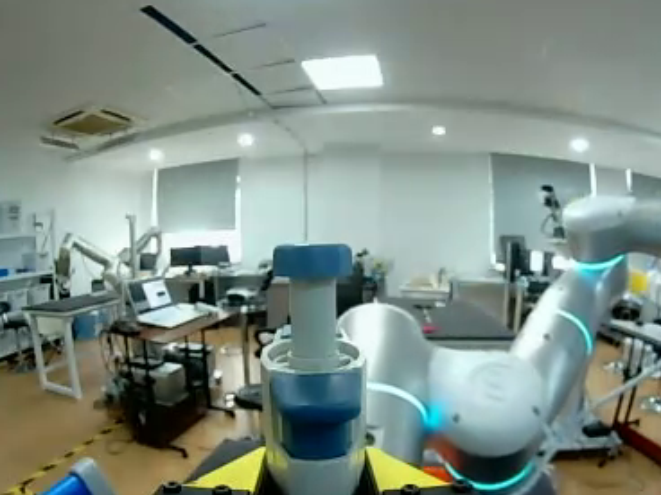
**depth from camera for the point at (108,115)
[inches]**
129.0 in.

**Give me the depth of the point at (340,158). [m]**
5.305 m.

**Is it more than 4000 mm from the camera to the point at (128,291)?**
No.

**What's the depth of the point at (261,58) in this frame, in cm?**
268.4 cm.

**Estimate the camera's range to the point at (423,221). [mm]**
5203 mm.

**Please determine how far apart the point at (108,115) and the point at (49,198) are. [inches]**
69.2 in.

